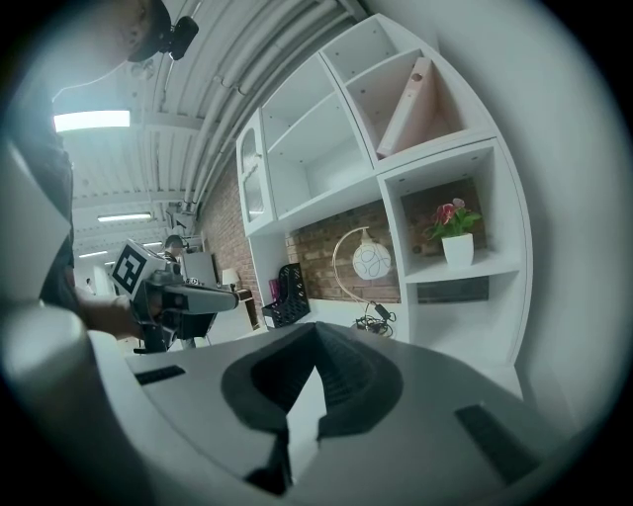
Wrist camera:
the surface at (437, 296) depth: 18.1 in
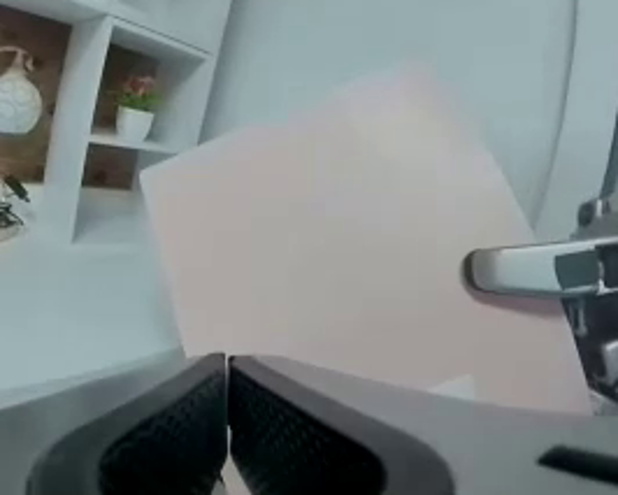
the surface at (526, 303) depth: 8.6 in
